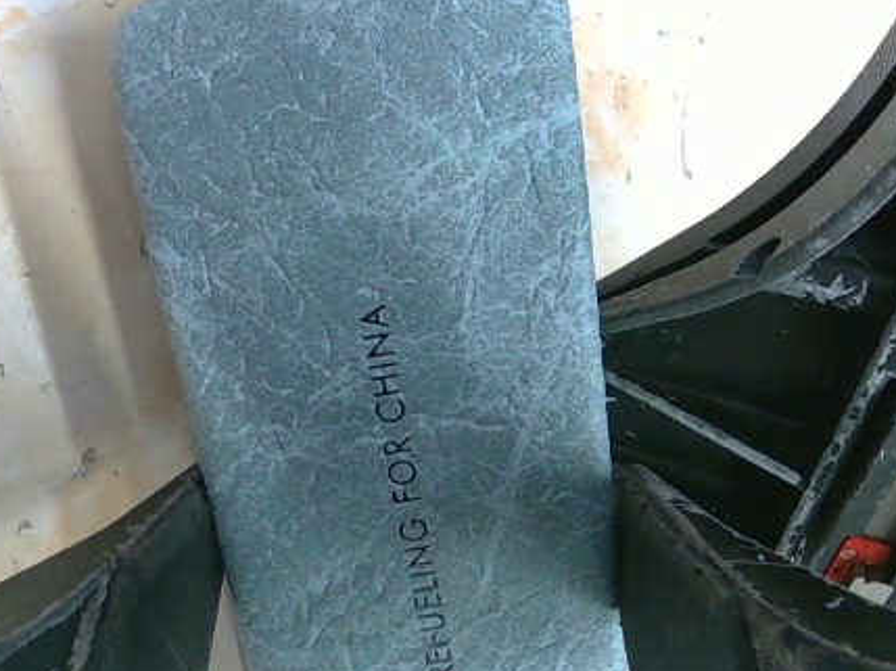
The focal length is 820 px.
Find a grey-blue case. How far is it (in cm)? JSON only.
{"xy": [356, 130], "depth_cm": 11.4}
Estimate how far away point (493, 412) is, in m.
0.129
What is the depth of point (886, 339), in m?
0.129
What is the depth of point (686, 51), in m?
0.243
